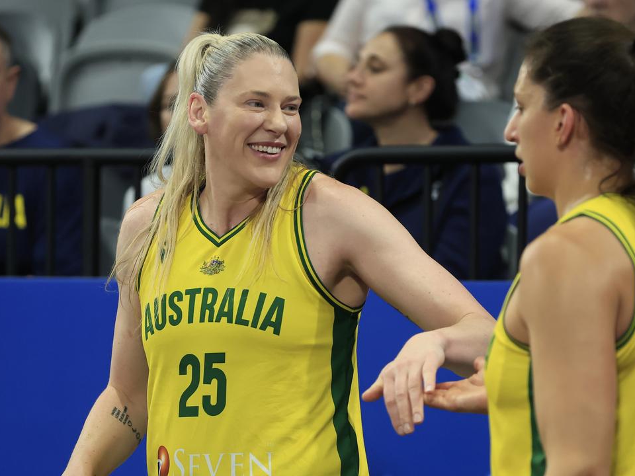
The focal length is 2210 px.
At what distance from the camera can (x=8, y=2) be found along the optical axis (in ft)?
45.6

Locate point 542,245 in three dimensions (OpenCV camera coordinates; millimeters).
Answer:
(307, 10, 3013)

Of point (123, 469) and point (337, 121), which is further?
point (337, 121)

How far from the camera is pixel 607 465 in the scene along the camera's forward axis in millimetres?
3000

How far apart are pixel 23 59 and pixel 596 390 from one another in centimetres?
994

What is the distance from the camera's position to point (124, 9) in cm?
1289

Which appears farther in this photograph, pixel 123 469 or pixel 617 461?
pixel 123 469

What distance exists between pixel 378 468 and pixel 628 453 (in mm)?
3385

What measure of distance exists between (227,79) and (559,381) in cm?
160

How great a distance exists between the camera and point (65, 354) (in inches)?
269

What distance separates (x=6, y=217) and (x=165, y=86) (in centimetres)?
135

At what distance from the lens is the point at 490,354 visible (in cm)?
330

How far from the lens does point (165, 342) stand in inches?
171

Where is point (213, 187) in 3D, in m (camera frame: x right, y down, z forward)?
(-0.21, -0.10, 4.57)

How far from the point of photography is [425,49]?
347 inches

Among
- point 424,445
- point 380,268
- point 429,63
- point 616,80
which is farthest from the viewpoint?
point 429,63

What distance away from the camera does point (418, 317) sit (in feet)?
13.6

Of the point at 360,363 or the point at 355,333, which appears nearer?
the point at 355,333

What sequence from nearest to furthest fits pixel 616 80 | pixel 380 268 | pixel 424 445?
pixel 616 80, pixel 380 268, pixel 424 445

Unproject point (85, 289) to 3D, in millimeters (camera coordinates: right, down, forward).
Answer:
(-717, 159, 6849)

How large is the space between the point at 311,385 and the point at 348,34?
6707mm

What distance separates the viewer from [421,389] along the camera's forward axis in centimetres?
337

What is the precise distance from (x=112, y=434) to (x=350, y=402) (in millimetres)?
585
